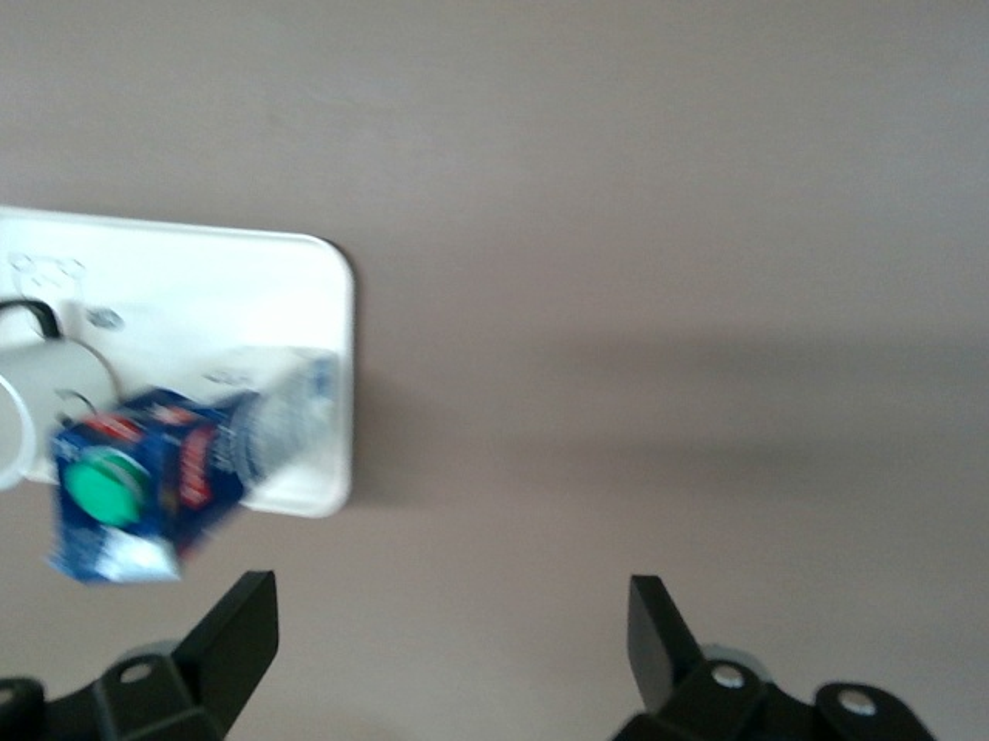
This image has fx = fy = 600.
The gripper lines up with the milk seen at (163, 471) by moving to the left.
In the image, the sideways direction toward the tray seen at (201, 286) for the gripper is left.
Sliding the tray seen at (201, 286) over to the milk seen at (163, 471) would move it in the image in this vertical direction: down.
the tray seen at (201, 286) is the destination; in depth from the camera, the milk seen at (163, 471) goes farther
